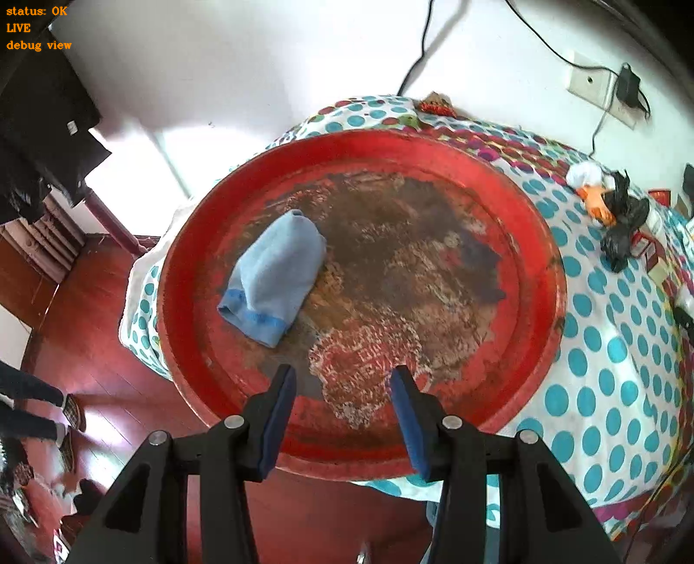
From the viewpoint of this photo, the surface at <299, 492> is 0.607m away.
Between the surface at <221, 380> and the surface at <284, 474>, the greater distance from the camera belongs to the surface at <284, 474>.
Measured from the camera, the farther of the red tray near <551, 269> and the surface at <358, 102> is the surface at <358, 102>.
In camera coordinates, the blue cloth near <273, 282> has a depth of 0.184m.
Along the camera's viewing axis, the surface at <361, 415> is 0.156m out.
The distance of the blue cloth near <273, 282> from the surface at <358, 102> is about 0.349m.
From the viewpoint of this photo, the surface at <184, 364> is 0.155m away.
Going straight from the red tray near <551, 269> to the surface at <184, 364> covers 0.270m.
